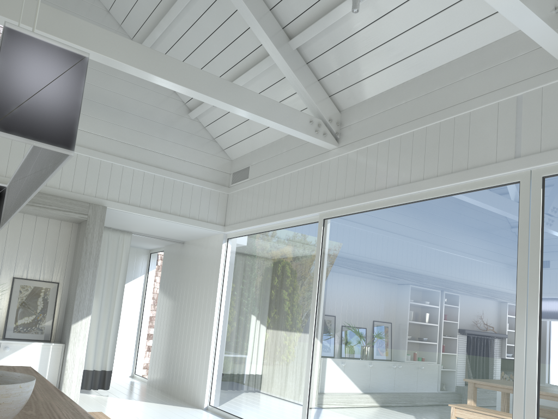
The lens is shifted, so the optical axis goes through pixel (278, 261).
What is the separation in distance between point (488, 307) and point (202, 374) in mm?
4302

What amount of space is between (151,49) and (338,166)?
2079 millimetres

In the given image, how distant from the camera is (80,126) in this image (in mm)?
5696

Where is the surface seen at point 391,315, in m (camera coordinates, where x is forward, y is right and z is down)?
(4.08, 0.95, 0.45)

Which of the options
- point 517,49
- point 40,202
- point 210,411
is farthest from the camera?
point 210,411

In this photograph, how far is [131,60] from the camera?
12.2 ft

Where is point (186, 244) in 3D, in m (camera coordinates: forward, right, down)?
(7.75, -1.49, -0.28)

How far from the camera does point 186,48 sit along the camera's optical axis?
18.5 feet

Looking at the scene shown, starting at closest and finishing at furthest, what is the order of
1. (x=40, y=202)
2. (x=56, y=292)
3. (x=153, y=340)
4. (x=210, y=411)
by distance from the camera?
(x=40, y=202) < (x=56, y=292) < (x=210, y=411) < (x=153, y=340)

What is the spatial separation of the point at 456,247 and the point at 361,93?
1.94m

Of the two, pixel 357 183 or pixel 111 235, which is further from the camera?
pixel 111 235

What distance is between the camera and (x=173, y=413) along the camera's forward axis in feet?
19.8

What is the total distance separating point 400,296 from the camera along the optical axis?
13.2ft

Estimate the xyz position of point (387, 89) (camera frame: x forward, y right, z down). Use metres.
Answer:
(4.48, 1.01, -1.61)

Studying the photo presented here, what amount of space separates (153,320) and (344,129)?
623cm

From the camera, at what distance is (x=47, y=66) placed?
1.22 meters

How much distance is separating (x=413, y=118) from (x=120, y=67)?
8.06ft

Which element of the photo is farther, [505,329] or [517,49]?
[517,49]

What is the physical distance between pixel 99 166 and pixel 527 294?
4834mm

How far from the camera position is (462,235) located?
3.63m

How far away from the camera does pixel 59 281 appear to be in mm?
5797

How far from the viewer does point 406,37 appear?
400 cm

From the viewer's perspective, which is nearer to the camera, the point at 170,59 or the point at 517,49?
the point at 517,49
